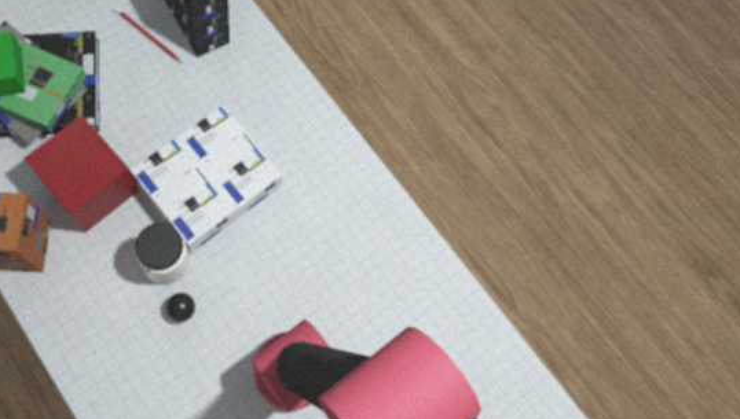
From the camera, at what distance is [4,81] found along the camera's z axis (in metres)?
0.92

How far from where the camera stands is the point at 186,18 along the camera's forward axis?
1.02m

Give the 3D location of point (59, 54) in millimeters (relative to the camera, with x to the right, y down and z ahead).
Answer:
(-468, -234, 1032)

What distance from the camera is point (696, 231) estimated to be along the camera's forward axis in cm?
184.4

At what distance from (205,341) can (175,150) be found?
10.54 inches

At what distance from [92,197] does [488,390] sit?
59.4cm

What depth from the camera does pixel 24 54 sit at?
982 mm

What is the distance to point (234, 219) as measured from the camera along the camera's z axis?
101.6 cm

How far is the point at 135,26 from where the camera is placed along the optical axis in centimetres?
108.8

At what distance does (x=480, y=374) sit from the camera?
1027mm

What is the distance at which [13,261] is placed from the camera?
89.8 centimetres

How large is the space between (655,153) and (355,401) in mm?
1606

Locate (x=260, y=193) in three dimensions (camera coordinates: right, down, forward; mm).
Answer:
(-155, -23, 1001)
